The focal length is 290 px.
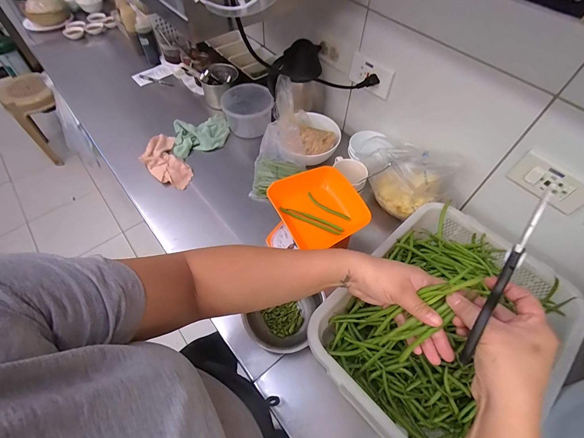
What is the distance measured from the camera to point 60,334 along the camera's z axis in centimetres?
19.6

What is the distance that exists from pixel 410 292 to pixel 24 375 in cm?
33.4

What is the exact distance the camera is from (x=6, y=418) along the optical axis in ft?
0.468

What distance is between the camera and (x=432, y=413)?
443 mm

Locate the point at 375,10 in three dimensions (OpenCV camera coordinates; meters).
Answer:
(0.179, -0.448, 0.633)

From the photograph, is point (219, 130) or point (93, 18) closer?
point (219, 130)

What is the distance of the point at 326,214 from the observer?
0.555 metres

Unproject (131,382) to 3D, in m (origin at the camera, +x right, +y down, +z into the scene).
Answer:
(-0.110, 0.113, 0.203)

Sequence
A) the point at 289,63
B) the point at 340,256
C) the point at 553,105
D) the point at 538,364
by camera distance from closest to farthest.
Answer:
the point at 538,364 < the point at 340,256 < the point at 553,105 < the point at 289,63

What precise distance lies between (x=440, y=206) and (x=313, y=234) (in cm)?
28.0

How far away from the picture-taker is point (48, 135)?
2003 millimetres

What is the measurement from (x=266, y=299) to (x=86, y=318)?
19.5 centimetres

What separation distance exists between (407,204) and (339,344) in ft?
1.101

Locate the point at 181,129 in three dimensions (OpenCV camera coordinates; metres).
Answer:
(-0.312, -0.255, 0.833)

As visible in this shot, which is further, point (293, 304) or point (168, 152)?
point (168, 152)

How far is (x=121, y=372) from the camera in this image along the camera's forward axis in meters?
0.205

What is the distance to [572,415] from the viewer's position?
38.7cm

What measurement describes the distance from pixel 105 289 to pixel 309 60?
709 millimetres

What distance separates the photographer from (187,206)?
2.409 feet

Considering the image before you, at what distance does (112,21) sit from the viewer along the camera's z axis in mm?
1211

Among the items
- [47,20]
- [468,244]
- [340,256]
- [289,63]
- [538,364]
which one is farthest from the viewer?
[47,20]

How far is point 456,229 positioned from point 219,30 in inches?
22.74

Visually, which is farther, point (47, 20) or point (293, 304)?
point (47, 20)
